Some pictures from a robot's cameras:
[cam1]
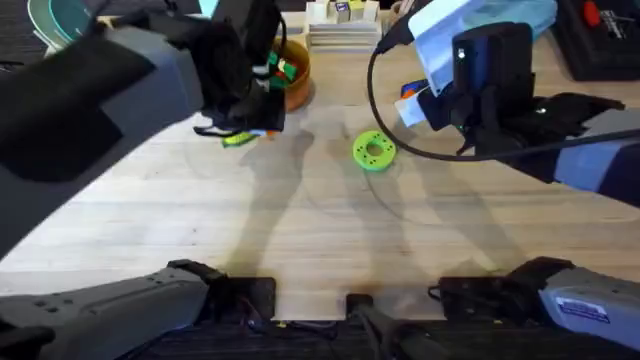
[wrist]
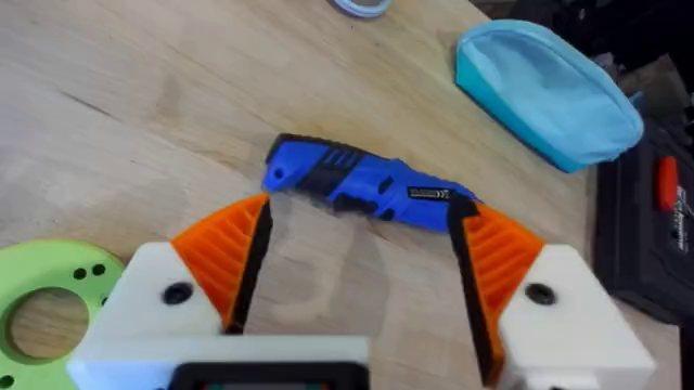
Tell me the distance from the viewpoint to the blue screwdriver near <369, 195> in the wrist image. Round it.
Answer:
0.30 meters
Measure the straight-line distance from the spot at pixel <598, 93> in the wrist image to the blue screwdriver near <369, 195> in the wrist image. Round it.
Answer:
0.28 meters
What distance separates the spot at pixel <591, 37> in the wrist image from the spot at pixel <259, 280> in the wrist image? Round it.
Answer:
2.41 meters
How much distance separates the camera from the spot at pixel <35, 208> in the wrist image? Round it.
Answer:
0.23 meters
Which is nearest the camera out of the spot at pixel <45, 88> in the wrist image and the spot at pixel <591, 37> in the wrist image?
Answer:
the spot at pixel <45, 88> in the wrist image
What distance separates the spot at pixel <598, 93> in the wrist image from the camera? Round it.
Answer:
0.40 meters
